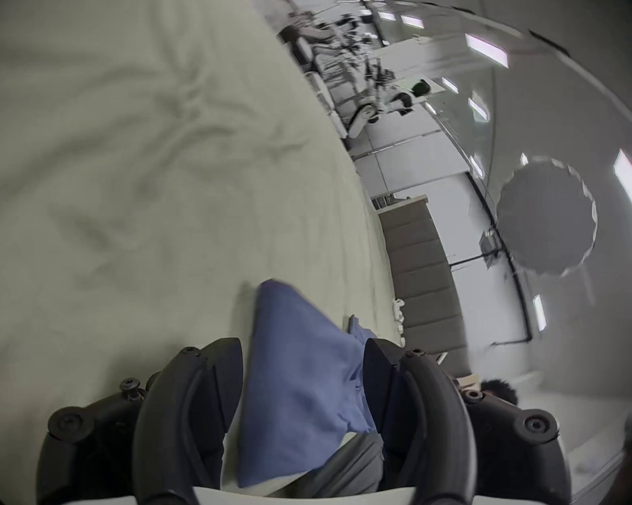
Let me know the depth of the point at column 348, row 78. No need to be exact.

Roughly 119in

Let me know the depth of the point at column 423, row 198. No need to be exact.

Roughly 57in

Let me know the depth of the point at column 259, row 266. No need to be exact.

Roughly 7in

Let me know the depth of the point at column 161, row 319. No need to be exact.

Roughly 4in

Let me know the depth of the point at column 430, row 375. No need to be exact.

Roughly 3in

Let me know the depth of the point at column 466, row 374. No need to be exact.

Roughly 34in

